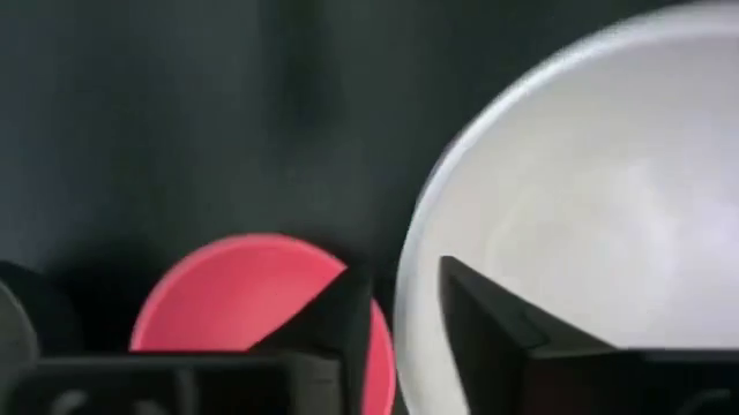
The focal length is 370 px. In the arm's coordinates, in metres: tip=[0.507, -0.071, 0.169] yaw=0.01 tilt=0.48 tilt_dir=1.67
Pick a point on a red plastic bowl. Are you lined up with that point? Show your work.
Red plastic bowl: at (243, 284)
Going straight down, the gripper lands at: (397, 266)
Gap right in the picture ≈ -0.102 m
Gap up in the picture ≈ -0.011 m
Picture right, in the arm's axes = (cos(yaw), sin(yaw)) = (cos(0.01), sin(0.01)) = (1.000, 0.010)
Picture up, in the arm's axes = (-sin(yaw), cos(yaw)) = (-0.010, 1.000)
Move = gap right × picture right + gap up × picture up = -0.102 × (1.000, 0.010) + (-0.011) × (-0.010, 1.000) = (-0.102, -0.012) m
Goal = tip + move = (0.507, -0.071) + (-0.102, -0.012) = (0.405, -0.083) m
Distance to move = √((-0.102)² + (-0.012)²) = 0.103 m
Lined up (within 0.02 m)? 0.103 ≥ 0.02, so no
